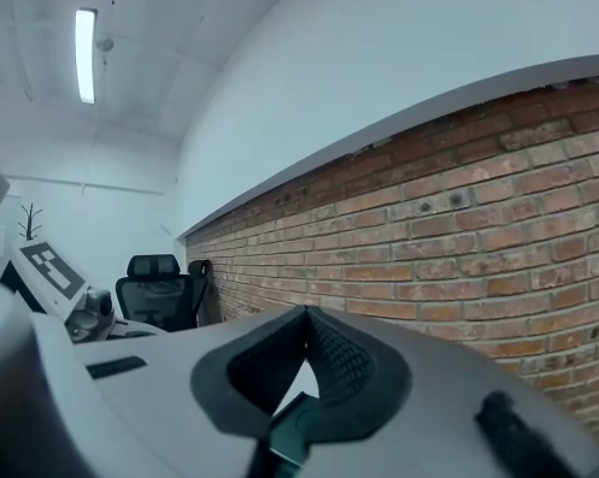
> Camera distance of the spot at pixel (x=210, y=176)? Give it in m.
approximately 1.29 m
> Camera-to-spot at pixel (x=218, y=310) range? Give it in m.
approximately 1.52 m
> Tell me which of the spot at pixel (x=147, y=294) and the spot at pixel (x=168, y=173) is more distant from the lens.
the spot at pixel (x=168, y=173)
> Which is closer to the camera if you compare the spot at pixel (x=247, y=269) and the spot at pixel (x=159, y=184)?
the spot at pixel (x=247, y=269)
> What depth does the camera see the spot at pixel (x=168, y=121) at? Give it in m.
approximately 2.14 m
> How far is it from the spot at pixel (x=210, y=176) over to the spot at pixel (x=147, y=294)? Give it in m.
approximately 0.97 m
> Estimate the true distance between the spot at pixel (x=159, y=184) and the spot at pixel (x=218, y=310). Give it in m.
approximately 2.35 m
> What's the spatial distance between the spot at pixel (x=168, y=121) and the spot at pixel (x=168, y=173)? Give it in m.
approximately 0.87 m
